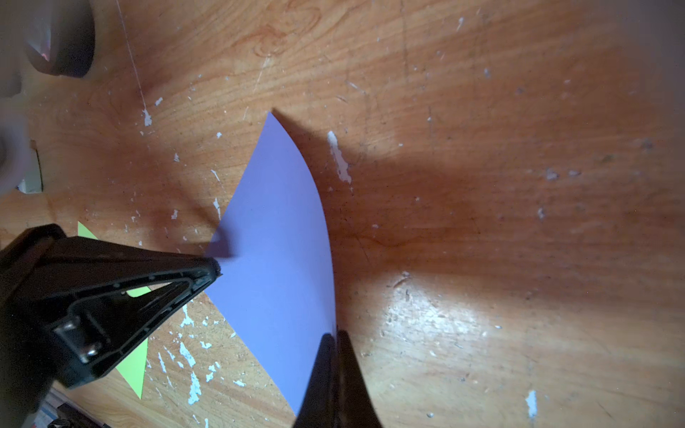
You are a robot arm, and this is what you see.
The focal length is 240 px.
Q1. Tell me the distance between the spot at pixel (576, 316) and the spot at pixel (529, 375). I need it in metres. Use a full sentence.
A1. The Euclidean distance from the spot at pixel (576, 316) to the spot at pixel (529, 375) measures 0.032 metres.

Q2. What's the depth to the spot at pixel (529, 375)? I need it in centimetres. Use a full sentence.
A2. In camera coordinates, the spot at pixel (529, 375) has a depth of 10.7 centimetres.

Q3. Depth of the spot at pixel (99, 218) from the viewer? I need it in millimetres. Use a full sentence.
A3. From where the picture was taken, the spot at pixel (99, 218) is about 257 millimetres away.

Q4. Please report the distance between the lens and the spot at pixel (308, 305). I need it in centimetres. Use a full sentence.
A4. The z-distance from the camera to the spot at pixel (308, 305) is 15.2 centimetres.

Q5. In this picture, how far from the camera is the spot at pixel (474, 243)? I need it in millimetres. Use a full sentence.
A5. The spot at pixel (474, 243) lies at roughly 109 millimetres from the camera.

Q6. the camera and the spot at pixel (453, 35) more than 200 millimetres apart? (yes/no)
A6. no

